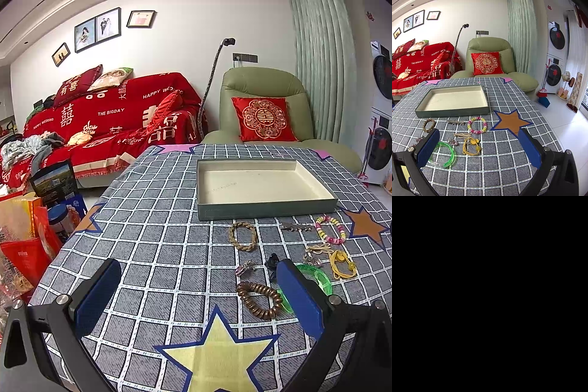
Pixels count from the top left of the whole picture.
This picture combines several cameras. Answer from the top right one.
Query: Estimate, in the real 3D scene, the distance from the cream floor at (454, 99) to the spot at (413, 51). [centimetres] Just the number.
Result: 189.4
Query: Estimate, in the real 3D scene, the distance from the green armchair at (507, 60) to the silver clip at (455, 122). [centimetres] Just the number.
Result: 132.1
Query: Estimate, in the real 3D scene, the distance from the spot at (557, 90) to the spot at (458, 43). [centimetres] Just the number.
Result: 249.5
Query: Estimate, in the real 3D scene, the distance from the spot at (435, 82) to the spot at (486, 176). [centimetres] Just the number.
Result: 70.5
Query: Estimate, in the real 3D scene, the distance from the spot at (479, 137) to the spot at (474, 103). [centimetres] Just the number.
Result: 17.7
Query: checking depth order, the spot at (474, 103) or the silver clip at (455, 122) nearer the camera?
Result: silver clip at (455, 122)
